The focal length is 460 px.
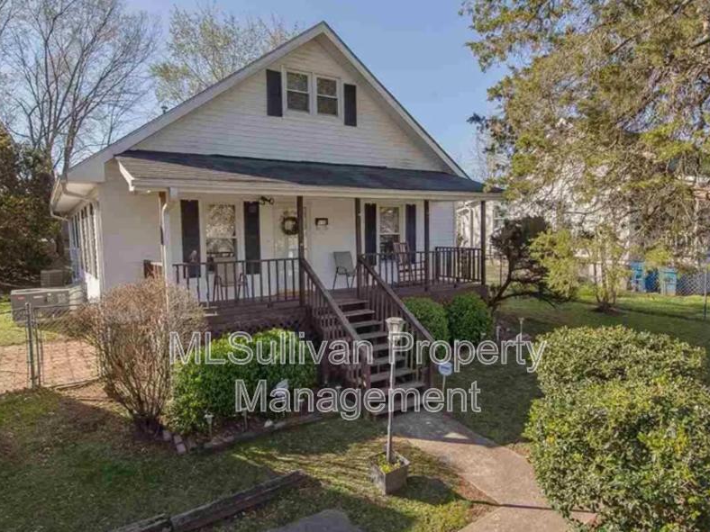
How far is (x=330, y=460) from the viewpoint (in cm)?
541

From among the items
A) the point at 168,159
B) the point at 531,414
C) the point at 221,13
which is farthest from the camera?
the point at 221,13

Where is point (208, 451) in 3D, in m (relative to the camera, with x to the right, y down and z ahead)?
(-1.79, 2.27, 5.61)

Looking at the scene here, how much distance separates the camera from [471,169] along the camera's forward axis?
3709 centimetres

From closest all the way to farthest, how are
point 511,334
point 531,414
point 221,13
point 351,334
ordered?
point 531,414 < point 351,334 < point 511,334 < point 221,13

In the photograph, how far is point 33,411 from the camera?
6683 millimetres

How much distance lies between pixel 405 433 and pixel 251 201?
609 cm

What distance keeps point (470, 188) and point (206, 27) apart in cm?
2025

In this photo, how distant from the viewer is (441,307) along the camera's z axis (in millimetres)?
9953

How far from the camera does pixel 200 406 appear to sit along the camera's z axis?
19.1 ft

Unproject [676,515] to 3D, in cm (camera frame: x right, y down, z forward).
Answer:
(218, 169, 310)

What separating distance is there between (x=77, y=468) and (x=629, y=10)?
9.91 meters

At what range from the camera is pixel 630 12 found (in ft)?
23.4

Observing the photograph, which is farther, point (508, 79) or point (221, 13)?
point (221, 13)

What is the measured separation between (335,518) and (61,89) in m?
32.8

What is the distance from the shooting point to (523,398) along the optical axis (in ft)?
24.5

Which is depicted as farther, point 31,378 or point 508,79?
point 508,79

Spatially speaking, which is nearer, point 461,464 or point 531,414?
point 531,414

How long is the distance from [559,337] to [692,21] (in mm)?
4712

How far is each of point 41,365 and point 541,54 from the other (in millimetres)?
11266

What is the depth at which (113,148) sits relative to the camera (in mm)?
8722

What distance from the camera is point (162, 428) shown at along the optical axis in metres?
6.01

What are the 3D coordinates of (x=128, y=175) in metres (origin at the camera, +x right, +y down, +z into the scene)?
(-3.66, -1.47, 7.42)
